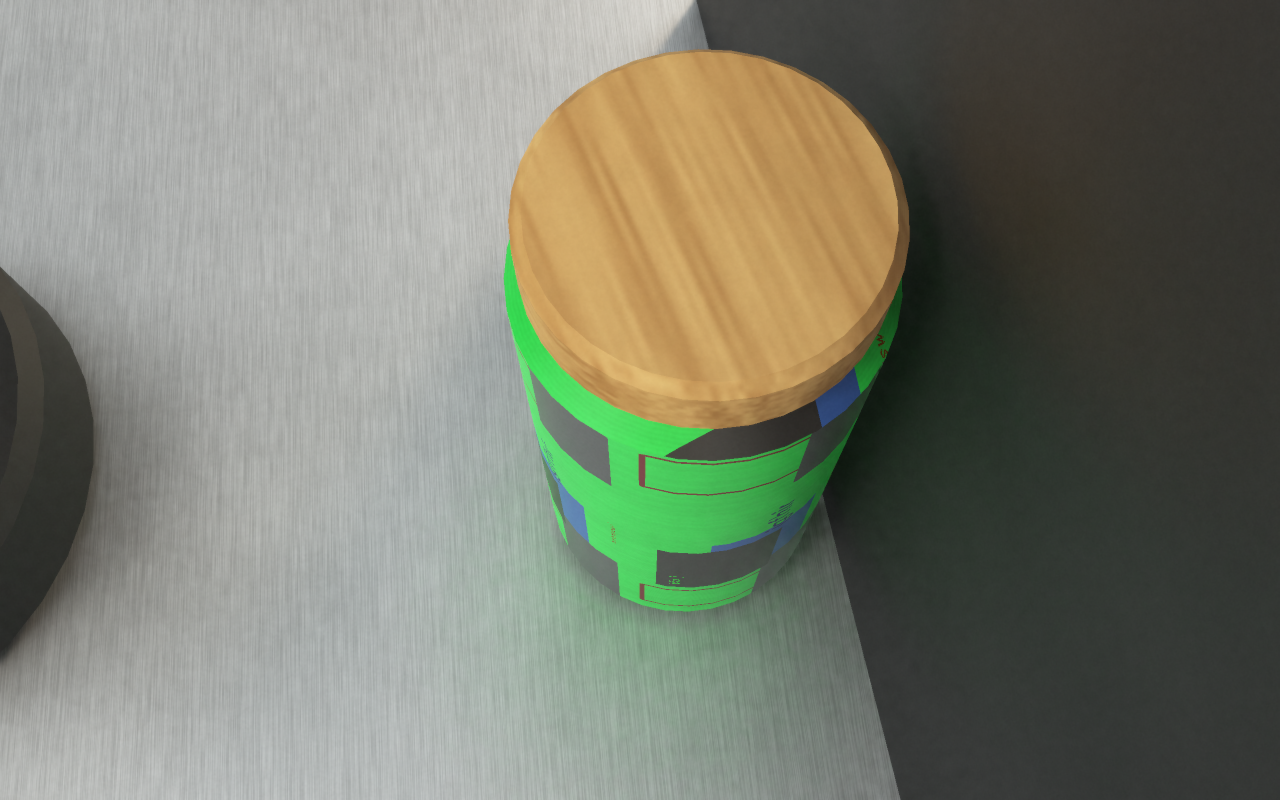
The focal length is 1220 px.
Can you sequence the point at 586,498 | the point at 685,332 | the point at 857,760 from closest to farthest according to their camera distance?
the point at 685,332 → the point at 586,498 → the point at 857,760

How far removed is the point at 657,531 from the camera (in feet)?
0.728

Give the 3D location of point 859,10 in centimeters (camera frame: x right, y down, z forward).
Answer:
(3.6, -6.4, 20.1)

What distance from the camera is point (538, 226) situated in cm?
17.4

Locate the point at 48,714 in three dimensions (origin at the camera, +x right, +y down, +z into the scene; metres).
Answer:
(-0.137, 0.073, 0.282)

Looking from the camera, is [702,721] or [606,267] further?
[702,721]

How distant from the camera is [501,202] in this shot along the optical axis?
331 mm

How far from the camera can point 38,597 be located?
0.285 meters

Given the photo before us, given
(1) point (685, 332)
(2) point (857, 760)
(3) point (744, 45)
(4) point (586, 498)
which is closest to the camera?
(1) point (685, 332)

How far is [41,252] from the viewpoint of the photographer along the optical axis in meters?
0.326

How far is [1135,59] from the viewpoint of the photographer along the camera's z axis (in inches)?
4.61

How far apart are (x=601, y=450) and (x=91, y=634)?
6.49 inches

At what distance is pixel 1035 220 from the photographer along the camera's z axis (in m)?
0.147

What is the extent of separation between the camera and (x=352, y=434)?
0.307m

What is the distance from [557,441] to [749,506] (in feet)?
0.114

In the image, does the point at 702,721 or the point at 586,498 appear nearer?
the point at 586,498

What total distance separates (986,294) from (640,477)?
0.200ft

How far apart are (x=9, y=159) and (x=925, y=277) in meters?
0.267

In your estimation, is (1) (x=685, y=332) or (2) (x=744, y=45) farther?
(2) (x=744, y=45)

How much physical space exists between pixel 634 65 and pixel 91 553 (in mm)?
194

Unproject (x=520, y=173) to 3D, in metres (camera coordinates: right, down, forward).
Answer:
(-0.018, -0.033, 0.178)

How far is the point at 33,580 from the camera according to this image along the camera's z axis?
28.1 cm

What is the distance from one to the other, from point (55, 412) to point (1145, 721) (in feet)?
0.796
